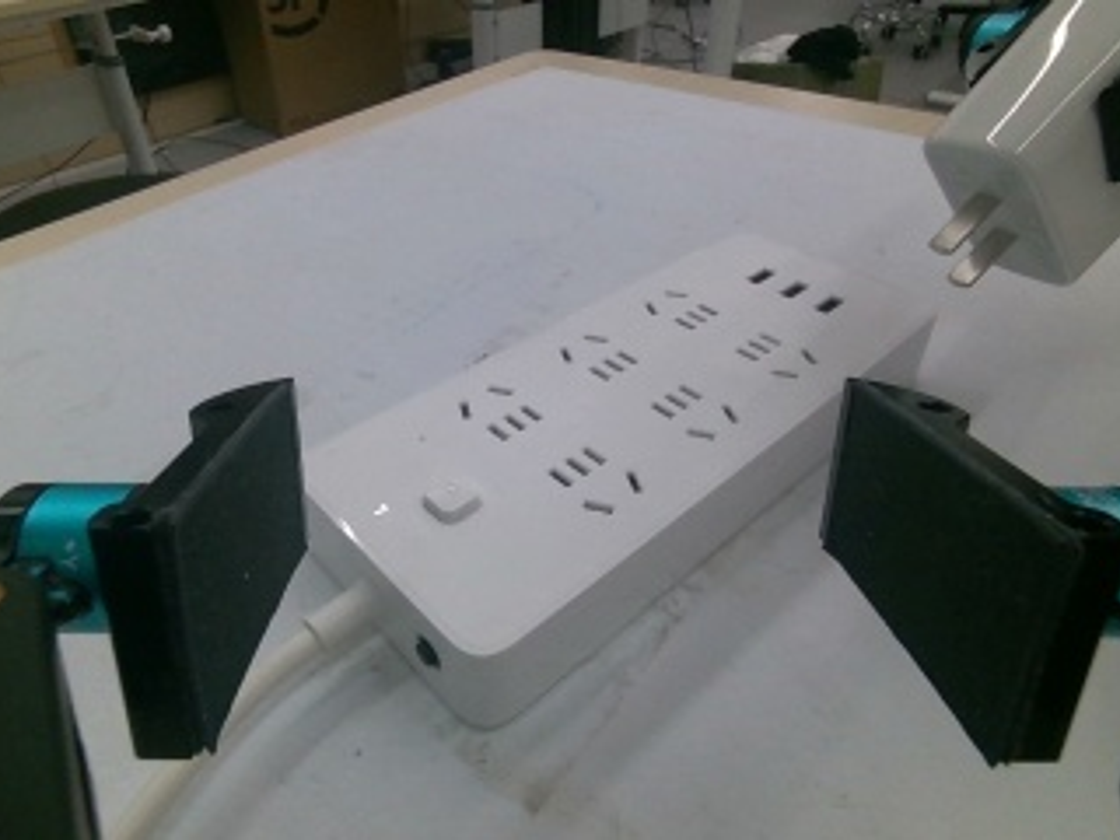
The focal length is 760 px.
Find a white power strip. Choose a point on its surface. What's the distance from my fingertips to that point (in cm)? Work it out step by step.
Where the fingertips would meet: pixel (562, 470), depth ≈ 11.4 cm
White power strip: pixel (526, 498), depth ≈ 19.7 cm
Forward = object depth - fingertip depth = 19.7 - 11.4 = 8.3 cm
Right of the fingertips ≈ -0.2 cm
Down from the fingertips ≈ 1.3 cm
Straight-line distance = √(forward² + right² + down²) = √(8.3² + (-0.2)² + 1.3²) = 8.4 cm
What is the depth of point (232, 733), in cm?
17.5
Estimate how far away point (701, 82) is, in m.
0.58
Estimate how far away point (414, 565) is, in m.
0.18
